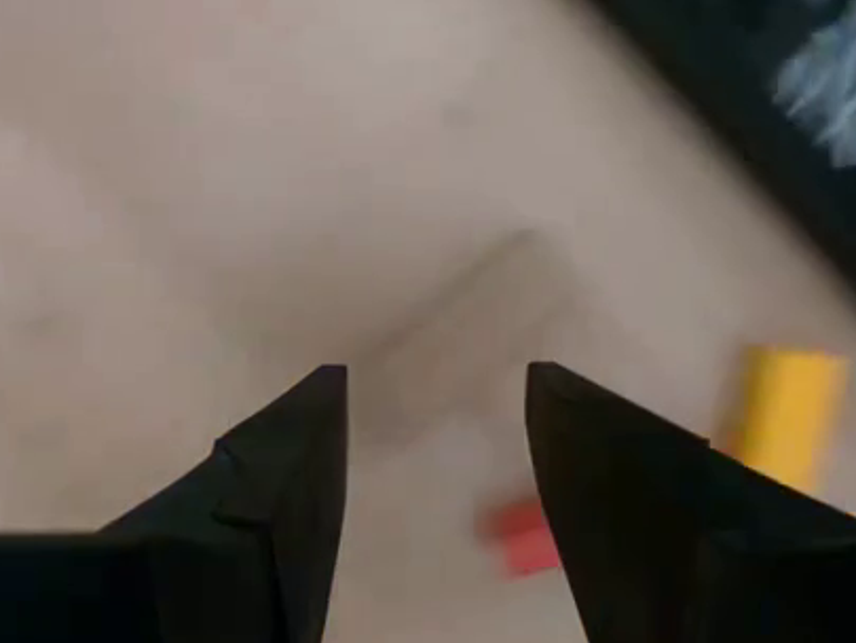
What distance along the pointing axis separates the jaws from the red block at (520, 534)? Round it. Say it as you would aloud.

Eight centimetres.

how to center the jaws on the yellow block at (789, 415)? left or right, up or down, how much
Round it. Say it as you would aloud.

Right: twelve centimetres and down: six centimetres.

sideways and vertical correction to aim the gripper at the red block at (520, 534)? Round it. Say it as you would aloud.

Right: four centimetres and down: ten centimetres.

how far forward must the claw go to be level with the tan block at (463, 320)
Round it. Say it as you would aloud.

Ten centimetres.

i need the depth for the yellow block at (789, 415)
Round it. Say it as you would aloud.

Twenty-two centimetres.

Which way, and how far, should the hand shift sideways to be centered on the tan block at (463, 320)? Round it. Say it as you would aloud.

Right: two centimetres.

